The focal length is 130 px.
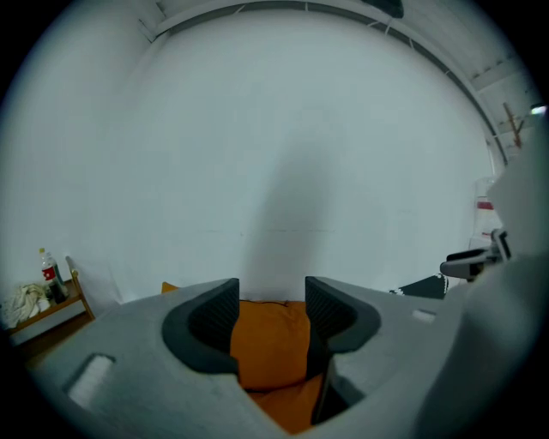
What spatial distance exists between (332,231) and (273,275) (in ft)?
0.876

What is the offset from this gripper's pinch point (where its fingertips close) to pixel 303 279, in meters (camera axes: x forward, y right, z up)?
(0.342, 0.101, -0.184)

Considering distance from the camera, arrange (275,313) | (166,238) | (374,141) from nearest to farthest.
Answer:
(275,313)
(374,141)
(166,238)

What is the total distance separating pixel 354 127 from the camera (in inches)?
15.20

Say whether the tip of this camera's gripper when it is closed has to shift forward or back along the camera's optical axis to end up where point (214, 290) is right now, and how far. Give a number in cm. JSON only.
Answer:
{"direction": "back", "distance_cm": 4.2}

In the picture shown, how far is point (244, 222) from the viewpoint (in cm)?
44.6

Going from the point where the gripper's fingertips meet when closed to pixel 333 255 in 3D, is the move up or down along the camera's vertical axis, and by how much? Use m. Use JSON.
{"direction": "down", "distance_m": 0.090}

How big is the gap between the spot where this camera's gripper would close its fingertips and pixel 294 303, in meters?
0.340

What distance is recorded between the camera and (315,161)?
411 millimetres

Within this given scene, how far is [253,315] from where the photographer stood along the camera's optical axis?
31.7 cm

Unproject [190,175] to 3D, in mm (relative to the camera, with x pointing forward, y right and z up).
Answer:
(437, -320, 159)

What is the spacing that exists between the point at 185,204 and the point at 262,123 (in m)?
0.420

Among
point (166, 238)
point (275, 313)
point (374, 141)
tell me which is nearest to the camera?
point (275, 313)

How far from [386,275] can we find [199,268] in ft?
2.620

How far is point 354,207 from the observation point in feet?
1.374

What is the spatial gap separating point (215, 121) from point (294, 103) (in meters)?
0.308

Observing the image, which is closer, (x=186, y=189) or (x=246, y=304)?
(x=246, y=304)

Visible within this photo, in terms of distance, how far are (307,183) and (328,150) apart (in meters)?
0.143

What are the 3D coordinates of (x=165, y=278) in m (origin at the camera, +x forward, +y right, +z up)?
(0.485, -0.524, -0.299)

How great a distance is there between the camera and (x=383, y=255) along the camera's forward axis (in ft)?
1.401

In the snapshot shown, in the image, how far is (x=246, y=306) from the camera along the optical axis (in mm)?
344

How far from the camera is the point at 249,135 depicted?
413 mm

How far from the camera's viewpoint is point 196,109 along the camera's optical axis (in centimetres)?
40.6

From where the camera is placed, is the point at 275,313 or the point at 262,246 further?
the point at 262,246

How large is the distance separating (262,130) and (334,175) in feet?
0.982

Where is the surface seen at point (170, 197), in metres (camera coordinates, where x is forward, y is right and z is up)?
(0.449, -0.428, 0.079)

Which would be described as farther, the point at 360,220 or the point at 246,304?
the point at 360,220
